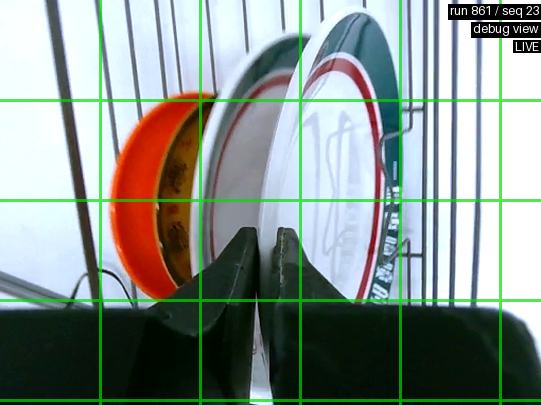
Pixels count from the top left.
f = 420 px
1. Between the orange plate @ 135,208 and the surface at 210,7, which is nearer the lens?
the orange plate @ 135,208
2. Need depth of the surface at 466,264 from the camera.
32.3 cm
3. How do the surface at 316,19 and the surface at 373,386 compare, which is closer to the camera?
the surface at 373,386
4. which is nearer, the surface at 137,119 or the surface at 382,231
the surface at 382,231
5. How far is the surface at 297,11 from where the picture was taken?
31.9 cm
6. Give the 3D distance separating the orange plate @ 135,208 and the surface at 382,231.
15.6 cm
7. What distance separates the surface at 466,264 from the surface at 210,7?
29.4 cm
